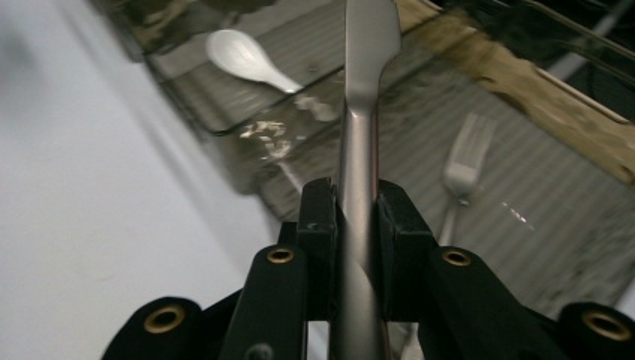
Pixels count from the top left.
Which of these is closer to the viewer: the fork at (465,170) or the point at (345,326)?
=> It's the point at (345,326).
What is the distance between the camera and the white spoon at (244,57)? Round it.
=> Close to 30 cm.
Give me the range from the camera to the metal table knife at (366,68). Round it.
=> Approximately 15 cm.
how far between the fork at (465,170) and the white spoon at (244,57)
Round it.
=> My estimate is 22 cm.
